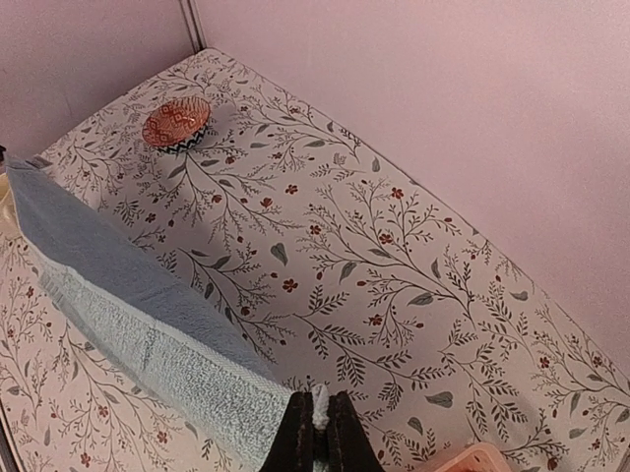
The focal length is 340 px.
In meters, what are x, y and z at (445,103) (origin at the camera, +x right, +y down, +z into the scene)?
(0.144, -0.146, 0.338)

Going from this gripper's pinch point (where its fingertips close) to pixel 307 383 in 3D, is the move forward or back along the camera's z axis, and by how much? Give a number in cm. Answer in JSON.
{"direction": "forward", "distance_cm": 23.9}

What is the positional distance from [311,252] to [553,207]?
0.946 feet

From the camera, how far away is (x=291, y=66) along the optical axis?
0.52m

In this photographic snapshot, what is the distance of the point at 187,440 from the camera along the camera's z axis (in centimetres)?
30.0

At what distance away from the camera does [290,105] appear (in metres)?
0.56

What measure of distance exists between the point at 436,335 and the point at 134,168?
52.3cm

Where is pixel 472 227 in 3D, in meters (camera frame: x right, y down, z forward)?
(0.209, -0.008, 0.419)

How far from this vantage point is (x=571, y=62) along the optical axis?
194mm

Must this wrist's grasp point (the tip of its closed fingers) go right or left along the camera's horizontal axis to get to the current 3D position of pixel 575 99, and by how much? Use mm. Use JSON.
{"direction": "right", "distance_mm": 220}

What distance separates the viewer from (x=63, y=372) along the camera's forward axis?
1.094 ft

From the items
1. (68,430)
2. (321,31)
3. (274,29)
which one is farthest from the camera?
(274,29)

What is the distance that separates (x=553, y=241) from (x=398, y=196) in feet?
0.70

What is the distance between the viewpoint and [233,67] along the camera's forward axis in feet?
2.11

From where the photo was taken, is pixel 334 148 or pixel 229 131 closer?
pixel 334 148

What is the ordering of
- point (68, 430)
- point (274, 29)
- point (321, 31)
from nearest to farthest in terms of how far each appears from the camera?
point (68, 430) → point (321, 31) → point (274, 29)

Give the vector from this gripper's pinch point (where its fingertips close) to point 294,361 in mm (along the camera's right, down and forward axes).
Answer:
(-25, 86, 252)

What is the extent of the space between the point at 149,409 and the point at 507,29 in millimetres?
533

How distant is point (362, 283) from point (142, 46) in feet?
2.40

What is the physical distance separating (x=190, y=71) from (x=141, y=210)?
0.38 m

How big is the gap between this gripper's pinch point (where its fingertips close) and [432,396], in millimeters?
283

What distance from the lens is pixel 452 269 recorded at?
39.1 centimetres

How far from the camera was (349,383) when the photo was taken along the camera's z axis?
0.33m

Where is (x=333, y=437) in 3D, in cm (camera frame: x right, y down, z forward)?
(0.4, 4.9, 7.0)

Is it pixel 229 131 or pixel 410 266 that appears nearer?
pixel 410 266

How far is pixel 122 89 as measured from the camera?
0.68 metres
